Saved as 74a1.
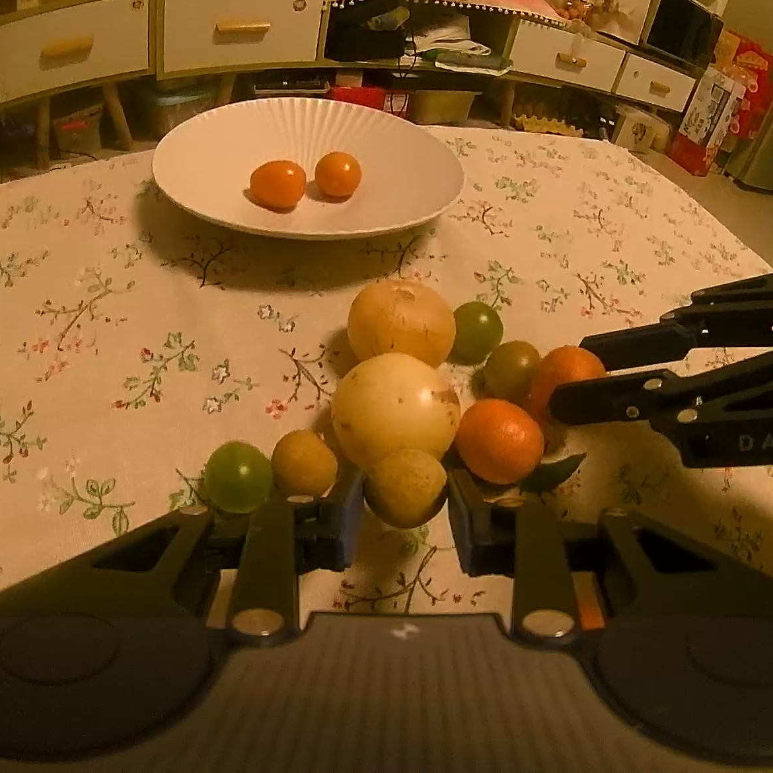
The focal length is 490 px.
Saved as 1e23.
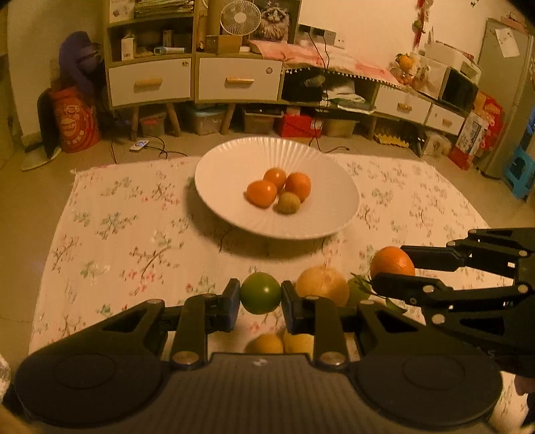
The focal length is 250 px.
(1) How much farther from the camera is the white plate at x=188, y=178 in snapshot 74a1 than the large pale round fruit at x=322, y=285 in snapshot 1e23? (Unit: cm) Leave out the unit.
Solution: 7.1
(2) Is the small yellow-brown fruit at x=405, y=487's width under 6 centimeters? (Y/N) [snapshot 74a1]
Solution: Y.
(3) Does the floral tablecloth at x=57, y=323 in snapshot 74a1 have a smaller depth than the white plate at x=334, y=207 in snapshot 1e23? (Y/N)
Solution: Y.
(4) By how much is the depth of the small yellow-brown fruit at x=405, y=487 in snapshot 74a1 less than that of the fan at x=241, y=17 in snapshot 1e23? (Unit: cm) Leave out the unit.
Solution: 66.5
